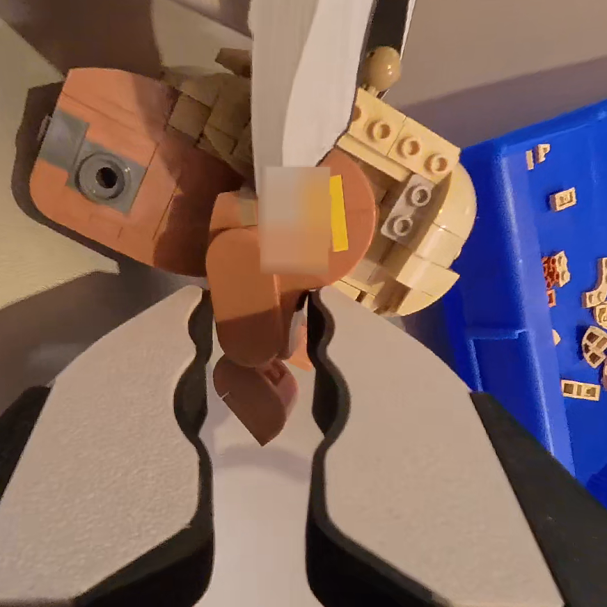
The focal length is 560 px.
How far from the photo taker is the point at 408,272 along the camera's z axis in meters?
0.14

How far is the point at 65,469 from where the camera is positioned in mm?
75

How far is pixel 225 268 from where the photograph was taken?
126 millimetres

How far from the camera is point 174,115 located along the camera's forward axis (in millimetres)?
132

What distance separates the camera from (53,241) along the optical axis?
5.93 inches

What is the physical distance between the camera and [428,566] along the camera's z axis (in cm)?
6.7

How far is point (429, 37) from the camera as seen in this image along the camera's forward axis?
0.24 meters

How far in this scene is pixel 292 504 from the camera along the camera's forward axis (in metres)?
0.20

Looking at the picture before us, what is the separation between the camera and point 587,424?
313 millimetres
